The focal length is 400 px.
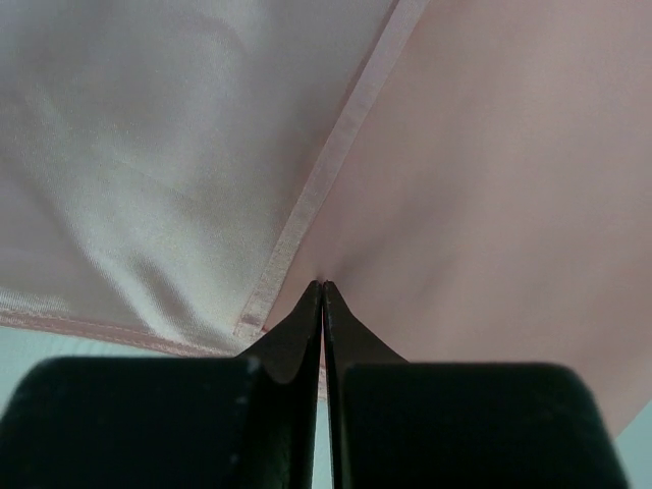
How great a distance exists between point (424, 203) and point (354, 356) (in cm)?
7.4

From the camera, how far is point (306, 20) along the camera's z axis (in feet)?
0.402

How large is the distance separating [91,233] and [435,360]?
143 millimetres

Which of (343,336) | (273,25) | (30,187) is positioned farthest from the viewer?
(30,187)

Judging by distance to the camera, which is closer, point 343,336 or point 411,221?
point 343,336

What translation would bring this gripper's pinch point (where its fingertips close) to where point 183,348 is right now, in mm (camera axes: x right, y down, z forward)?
(-57, 26, 16)

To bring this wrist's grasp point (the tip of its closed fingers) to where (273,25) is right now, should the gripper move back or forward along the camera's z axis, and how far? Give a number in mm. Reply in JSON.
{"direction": "back", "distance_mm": 26}

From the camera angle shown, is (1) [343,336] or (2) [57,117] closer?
(1) [343,336]

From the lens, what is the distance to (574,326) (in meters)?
0.152

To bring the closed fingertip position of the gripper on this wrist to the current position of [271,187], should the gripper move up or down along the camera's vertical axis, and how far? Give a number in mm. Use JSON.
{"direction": "up", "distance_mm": 38}

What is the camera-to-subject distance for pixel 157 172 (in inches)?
5.54

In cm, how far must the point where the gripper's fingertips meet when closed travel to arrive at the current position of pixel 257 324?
3.1

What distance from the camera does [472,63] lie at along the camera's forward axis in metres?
0.124

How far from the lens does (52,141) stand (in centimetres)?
13.9

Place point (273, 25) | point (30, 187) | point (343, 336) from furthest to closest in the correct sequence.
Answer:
point (30, 187) → point (273, 25) → point (343, 336)

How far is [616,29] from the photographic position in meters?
0.119

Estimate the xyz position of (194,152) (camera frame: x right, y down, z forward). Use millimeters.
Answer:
(-46, -32, 138)

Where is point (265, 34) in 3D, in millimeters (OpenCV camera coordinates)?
(-20, -66, 124)

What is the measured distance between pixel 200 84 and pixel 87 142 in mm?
46

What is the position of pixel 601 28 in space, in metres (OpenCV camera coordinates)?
(0.083, -0.065, 0.119)

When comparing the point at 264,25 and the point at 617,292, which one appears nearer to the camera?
the point at 264,25

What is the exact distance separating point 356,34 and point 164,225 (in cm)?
9.4

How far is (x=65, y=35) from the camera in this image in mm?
127

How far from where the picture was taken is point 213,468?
0.029 metres

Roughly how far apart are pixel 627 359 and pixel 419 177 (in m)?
0.112

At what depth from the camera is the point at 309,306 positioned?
117mm
